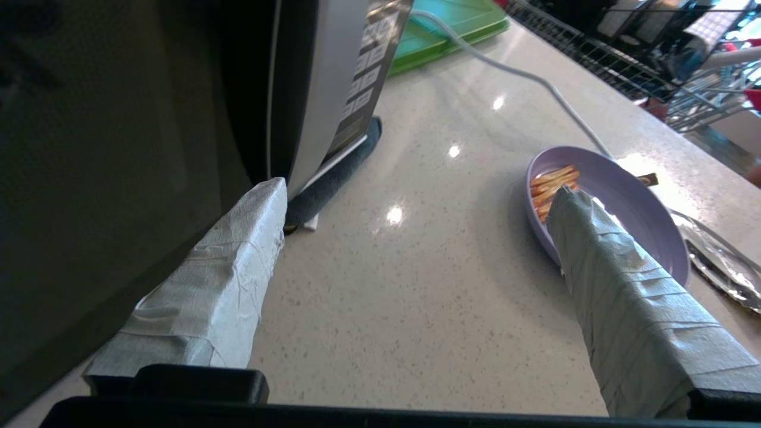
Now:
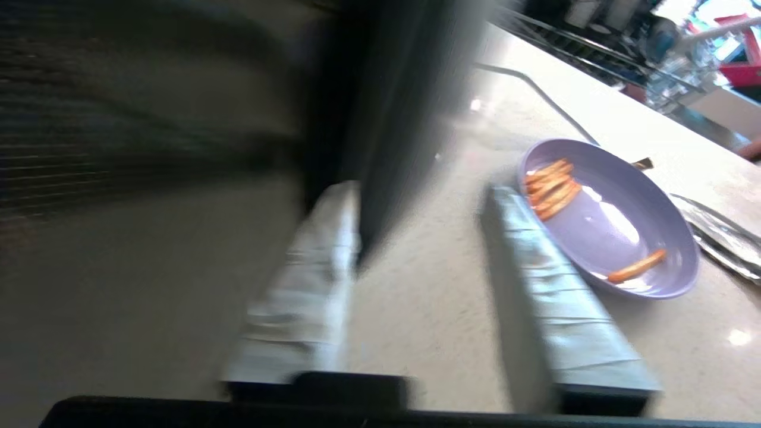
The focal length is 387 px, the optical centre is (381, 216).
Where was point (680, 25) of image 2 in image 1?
[710, 44]
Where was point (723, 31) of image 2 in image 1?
[753, 53]
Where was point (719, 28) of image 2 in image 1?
[749, 50]
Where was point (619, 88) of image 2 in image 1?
[640, 102]
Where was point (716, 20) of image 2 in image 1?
[749, 41]
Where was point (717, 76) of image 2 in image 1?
[743, 98]
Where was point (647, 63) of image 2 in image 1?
[671, 79]
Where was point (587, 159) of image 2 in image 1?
[594, 168]
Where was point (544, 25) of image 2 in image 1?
[573, 31]
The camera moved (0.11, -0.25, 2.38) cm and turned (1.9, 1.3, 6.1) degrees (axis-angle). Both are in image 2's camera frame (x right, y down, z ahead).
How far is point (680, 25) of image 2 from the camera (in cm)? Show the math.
In image 1: (710, 44)
Lens distortion: small
Corrected for the turn = (710, 44) rotated by (-1.9, -1.3, -6.1) degrees = (672, 30)
Disparity in x = 672 - 680 = -8 px, too small to triangulate
Depth ≈ 82.1 cm
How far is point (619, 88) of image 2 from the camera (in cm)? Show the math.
In image 1: (640, 102)
Lens distortion: small
Corrected for the turn = (640, 102) rotated by (-1.9, -1.3, -6.1) degrees = (612, 92)
Disparity in x = 612 - 619 = -7 px, too small to triangulate
Depth ≈ 96.6 cm
